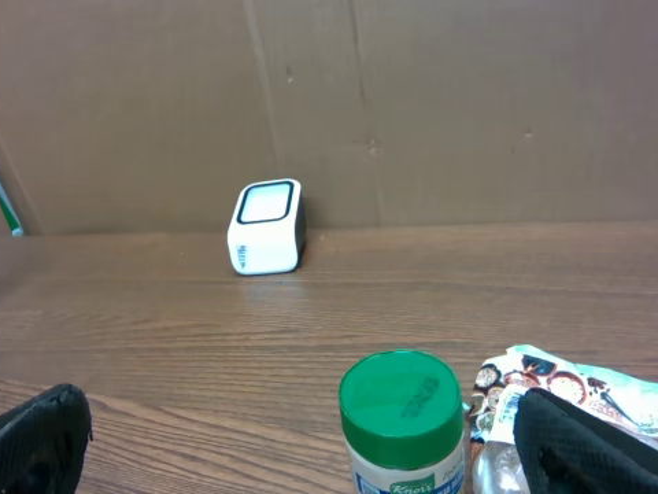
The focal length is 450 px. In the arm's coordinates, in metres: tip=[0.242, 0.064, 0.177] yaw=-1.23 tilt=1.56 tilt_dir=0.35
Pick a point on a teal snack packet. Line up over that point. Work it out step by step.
Teal snack packet: pixel (612, 398)
Where the gripper would land: below the image
Offset right in the image ≈ 0.149 m
Offset up in the image ≈ 0.117 m
Image right, in the arm's axes = (cos(yaw), sin(yaw)) = (cos(-1.23), sin(-1.23)) = (0.334, -0.942)
Image up, in the arm's axes = (-sin(yaw), cos(yaw)) = (0.942, 0.334)
Move = offset right × image right + offset up × image up = 0.149 × (0.334, -0.942) + 0.117 × (0.942, 0.334) = (0.160, -0.101) m
Target = tip + move = (0.242, 0.064) + (0.160, -0.101) = (0.402, -0.037) m
Distance to move = √(0.160² + (-0.101)²) = 0.189 m
Lined up already (within 0.02 m)? 0.189 ≥ 0.02, so no
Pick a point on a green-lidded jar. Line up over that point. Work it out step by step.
Green-lidded jar: pixel (403, 420)
Where the gripper would land: below the image
Offset right in the image ≈ 0.030 m
Offset up in the image ≈ 0.091 m
Image right, in the arm's axes = (cos(yaw), sin(yaw)) = (cos(-1.23), sin(-1.23)) = (0.334, -0.942)
Image up, in the arm's axes = (-sin(yaw), cos(yaw)) = (0.942, 0.334)
Move = offset right × image right + offset up × image up = 0.030 × (0.334, -0.942) + 0.091 × (0.942, 0.334) = (0.096, 0.002) m
Target = tip + move = (0.242, 0.064) + (0.096, 0.002) = (0.338, 0.066) m
Distance to move = √(0.096² + 0.002²) = 0.096 m
Lined up already (within 0.02 m)? 0.096 ≥ 0.02, so no
